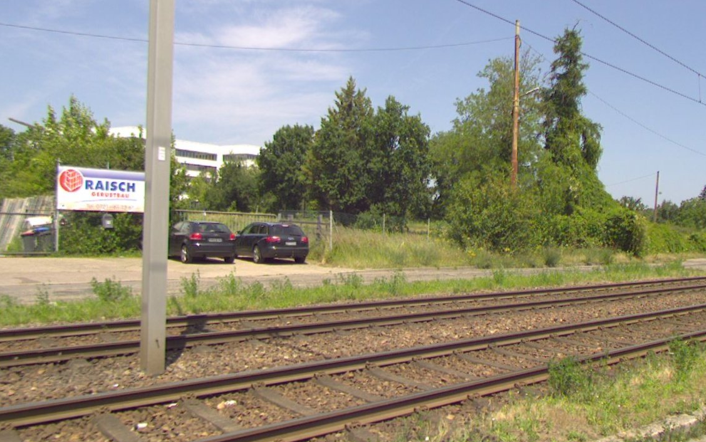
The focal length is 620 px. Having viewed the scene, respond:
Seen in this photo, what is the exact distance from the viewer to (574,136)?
4800cm

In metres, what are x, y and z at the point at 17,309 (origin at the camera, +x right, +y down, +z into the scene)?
(-4.89, 1.24, 9.28)

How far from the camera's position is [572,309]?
11.9m

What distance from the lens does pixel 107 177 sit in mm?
23510

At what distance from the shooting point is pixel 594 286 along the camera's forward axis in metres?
16.6

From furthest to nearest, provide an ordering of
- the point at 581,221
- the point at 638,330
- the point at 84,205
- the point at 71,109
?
the point at 71,109, the point at 581,221, the point at 84,205, the point at 638,330

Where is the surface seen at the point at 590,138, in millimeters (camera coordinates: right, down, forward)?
(18882, -6305, 48759)

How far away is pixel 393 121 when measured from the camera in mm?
64397

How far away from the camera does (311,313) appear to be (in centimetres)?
1068

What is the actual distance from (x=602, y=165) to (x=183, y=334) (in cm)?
4697

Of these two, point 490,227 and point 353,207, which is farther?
point 353,207

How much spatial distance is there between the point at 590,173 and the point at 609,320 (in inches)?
1582

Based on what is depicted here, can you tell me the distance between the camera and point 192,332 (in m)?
8.67

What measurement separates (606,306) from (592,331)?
3.04m

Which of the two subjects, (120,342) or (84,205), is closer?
(120,342)

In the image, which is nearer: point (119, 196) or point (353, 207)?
point (119, 196)

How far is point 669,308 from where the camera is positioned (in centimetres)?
1172

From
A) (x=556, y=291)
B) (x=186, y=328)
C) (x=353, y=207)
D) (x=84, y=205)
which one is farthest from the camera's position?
(x=353, y=207)

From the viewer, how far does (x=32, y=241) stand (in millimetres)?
24828

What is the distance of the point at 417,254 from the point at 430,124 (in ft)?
154

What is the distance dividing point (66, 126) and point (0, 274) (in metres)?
22.2

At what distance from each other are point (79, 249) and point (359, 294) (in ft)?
47.0

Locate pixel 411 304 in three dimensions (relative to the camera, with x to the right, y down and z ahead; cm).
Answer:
(116, 157, 1210)
